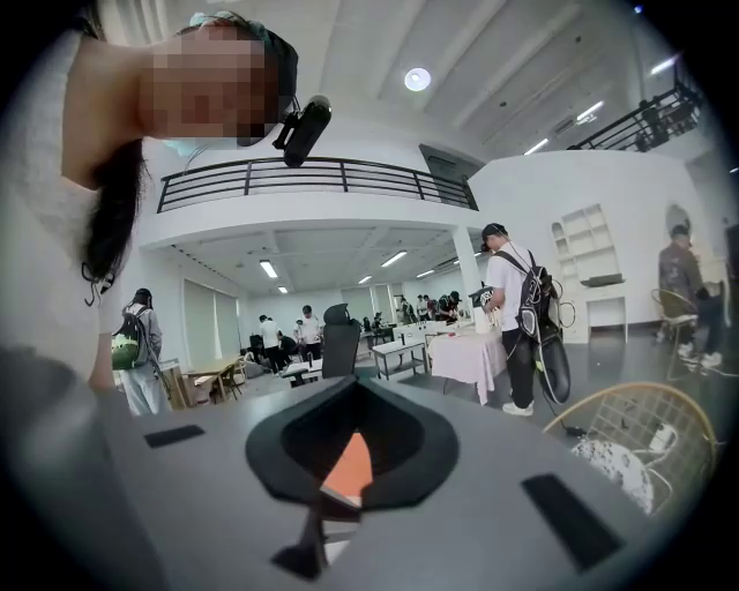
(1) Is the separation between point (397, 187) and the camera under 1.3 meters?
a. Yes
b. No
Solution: b. No
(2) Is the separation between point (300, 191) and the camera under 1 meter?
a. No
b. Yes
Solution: a. No
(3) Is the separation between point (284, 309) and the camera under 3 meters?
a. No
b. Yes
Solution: a. No
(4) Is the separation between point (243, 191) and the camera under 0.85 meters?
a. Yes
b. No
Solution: b. No
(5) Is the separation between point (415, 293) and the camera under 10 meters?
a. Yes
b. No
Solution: a. Yes
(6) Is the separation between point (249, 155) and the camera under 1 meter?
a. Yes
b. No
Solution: b. No
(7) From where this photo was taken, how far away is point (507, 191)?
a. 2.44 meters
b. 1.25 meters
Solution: a. 2.44 meters
